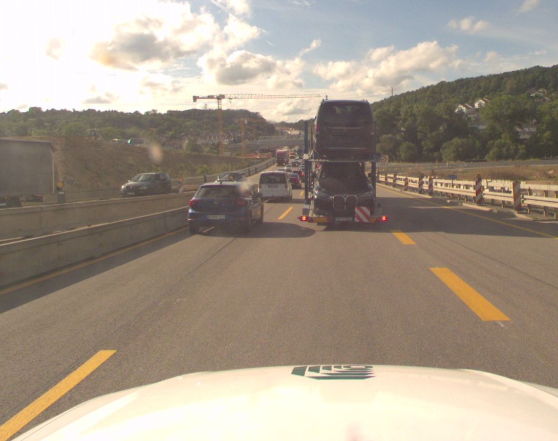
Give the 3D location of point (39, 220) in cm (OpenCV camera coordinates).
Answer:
(-645, -6, 1435)

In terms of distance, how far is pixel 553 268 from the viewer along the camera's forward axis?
780 cm

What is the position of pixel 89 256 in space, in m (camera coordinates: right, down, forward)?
(-3.55, 0.65, 9.97)

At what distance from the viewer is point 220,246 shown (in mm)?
11553

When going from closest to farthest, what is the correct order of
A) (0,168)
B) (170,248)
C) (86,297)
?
1. (86,297)
2. (170,248)
3. (0,168)

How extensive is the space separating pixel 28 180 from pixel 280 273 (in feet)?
61.0

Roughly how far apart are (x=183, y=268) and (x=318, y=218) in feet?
20.4

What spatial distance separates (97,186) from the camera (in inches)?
1627

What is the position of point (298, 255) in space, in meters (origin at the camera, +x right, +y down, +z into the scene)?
(0.43, 0.66, 9.78)

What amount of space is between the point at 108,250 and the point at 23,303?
410 cm

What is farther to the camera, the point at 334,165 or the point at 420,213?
the point at 420,213

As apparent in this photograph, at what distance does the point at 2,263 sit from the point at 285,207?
57.6ft

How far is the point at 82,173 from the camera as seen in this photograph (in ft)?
138

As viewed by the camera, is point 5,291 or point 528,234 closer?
point 5,291

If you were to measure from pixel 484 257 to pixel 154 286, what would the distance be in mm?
5778

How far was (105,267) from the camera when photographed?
361 inches

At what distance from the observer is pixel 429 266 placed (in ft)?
26.7

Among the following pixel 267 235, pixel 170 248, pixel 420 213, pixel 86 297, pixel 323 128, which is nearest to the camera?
pixel 86 297

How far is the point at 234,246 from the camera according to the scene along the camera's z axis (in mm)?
11596

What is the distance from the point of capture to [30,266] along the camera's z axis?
8.34 metres

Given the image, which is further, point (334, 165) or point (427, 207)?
point (427, 207)

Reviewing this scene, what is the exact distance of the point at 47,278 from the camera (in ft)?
27.3

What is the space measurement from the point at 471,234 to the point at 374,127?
609 cm
